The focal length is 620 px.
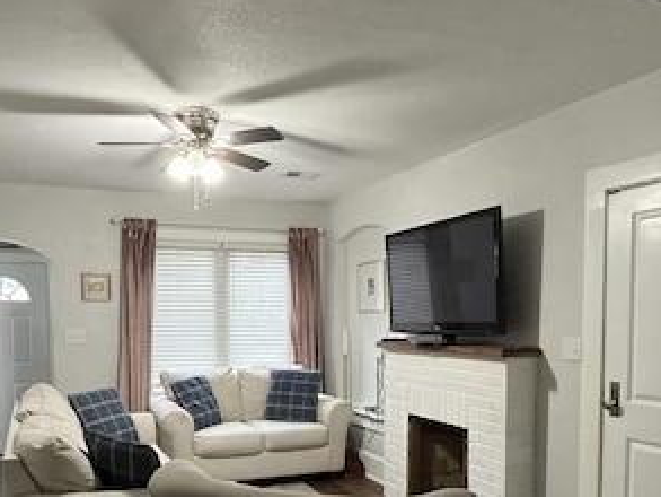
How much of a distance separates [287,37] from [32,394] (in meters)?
2.44

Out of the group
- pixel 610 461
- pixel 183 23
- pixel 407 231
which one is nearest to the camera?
pixel 183 23

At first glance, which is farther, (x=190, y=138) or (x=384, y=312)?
(x=384, y=312)

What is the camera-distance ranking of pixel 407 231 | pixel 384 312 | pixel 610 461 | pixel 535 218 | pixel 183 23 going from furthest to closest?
pixel 384 312 > pixel 407 231 > pixel 535 218 > pixel 610 461 > pixel 183 23

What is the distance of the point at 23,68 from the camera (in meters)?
2.77

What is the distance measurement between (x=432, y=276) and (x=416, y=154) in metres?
0.87

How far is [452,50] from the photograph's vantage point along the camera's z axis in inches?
111

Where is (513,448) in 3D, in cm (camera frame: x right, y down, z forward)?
(101, 114, 347)

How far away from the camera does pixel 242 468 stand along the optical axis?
15.3ft

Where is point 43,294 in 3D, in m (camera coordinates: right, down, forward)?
(-3.02, 0.50, 6.26)

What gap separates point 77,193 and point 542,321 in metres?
3.77

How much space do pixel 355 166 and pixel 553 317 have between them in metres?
1.89

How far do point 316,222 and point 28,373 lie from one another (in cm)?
335

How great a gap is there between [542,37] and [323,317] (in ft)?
12.5

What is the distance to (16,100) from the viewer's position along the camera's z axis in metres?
3.15

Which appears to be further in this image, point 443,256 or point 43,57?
point 443,256

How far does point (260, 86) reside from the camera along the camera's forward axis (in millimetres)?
3122

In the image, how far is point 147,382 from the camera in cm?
518

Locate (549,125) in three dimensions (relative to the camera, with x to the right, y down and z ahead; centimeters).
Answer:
(115, -62, 367)

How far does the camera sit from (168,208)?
18.2ft

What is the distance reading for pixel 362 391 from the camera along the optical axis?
5521mm

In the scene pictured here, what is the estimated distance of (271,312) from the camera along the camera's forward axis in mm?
6008
